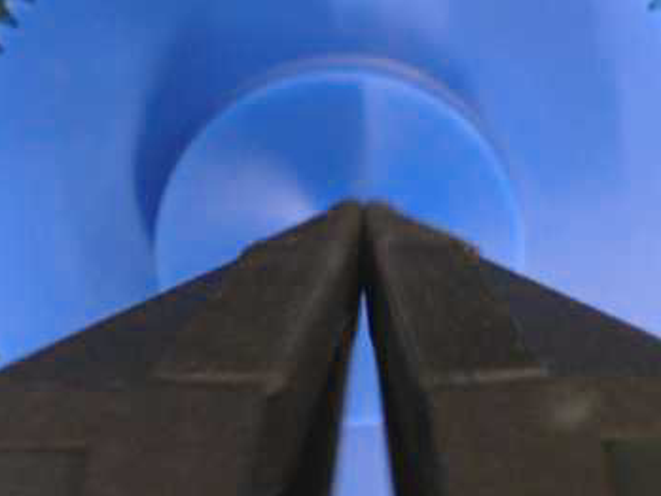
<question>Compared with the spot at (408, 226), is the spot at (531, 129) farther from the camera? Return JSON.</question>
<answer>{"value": true}</answer>
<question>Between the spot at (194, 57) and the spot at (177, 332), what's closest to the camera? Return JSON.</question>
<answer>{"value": "spot at (177, 332)"}</answer>
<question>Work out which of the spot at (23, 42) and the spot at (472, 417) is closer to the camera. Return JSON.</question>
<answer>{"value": "spot at (472, 417)"}</answer>
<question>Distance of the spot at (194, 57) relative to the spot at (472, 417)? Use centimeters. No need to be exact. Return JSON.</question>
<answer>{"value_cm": 11}</answer>
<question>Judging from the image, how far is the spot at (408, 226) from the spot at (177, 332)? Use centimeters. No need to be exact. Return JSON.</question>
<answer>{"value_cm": 4}</answer>
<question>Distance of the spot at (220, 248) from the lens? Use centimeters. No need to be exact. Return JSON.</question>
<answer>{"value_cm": 19}</answer>
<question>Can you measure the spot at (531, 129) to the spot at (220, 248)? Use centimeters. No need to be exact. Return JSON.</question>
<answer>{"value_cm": 5}</answer>
